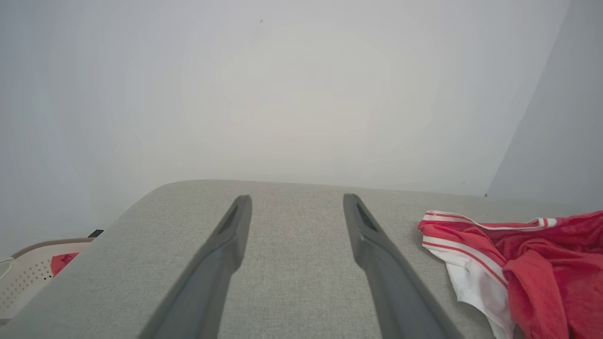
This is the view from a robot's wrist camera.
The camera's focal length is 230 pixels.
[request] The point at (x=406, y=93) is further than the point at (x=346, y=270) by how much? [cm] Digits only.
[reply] 32.8
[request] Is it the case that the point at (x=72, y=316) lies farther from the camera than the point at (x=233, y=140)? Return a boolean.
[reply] False
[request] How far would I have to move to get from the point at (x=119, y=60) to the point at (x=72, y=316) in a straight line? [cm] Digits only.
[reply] 58.3
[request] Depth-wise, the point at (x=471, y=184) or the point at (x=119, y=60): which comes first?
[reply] point at (x=119, y=60)
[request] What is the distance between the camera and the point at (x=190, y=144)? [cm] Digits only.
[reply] 67.3
